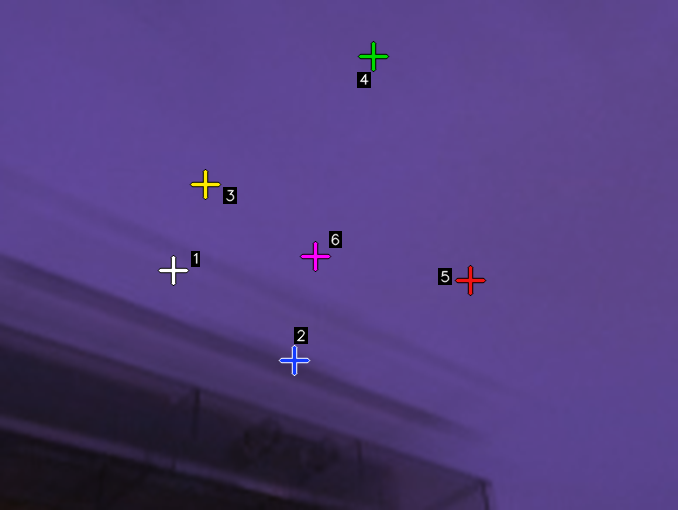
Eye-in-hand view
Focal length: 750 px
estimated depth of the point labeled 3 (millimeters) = 236
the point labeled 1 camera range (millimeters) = 270
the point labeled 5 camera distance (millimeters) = 278
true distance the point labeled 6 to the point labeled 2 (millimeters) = 69
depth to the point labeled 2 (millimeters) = 318
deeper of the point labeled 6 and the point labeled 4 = point labeled 6
